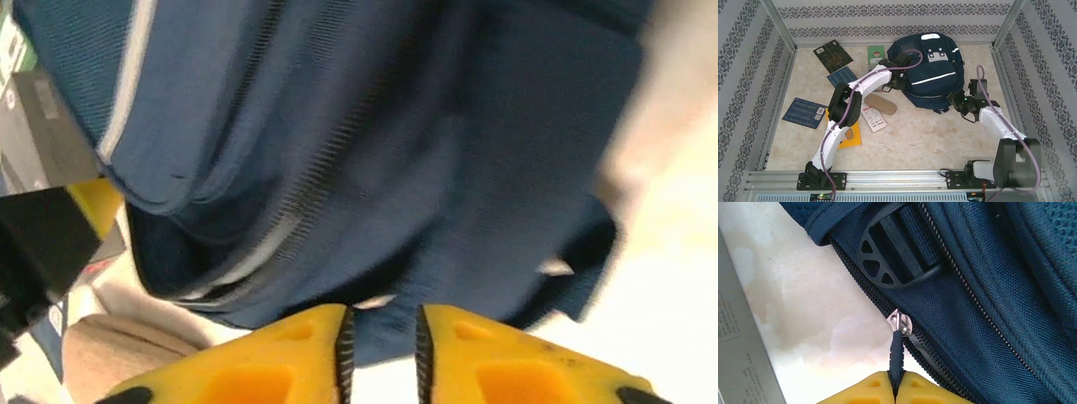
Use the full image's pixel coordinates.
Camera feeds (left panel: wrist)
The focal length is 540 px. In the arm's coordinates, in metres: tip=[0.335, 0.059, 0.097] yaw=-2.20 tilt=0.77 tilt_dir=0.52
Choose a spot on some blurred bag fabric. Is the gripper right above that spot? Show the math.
Blurred bag fabric: pixel (394, 2)
Where the gripper would land: (504, 259)
Offset right in the picture ~ -0.023 m
Offset up in the picture ~ 0.059 m
Picture right, in the arm's axes = (cos(yaw), sin(yaw)) = (cos(-2.20), sin(-2.20)) = (-0.589, -0.808)
Picture up, in the arm's axes = (-sin(yaw), cos(yaw)) = (0.808, -0.589)
Move = offset right * picture right + offset up * picture up = -0.023 * (-0.589, -0.808) + 0.059 * (0.808, -0.589) = (0.061, -0.016) m
Goal = tip + move = (0.335, 0.059) + (0.061, -0.016) = (0.396, 0.043) m
Distance to move = sqrt(0.061**2 + (-0.016)**2) = 0.063 m
Lined up (within 0.02 m)? 0.063 >= 0.02, so no
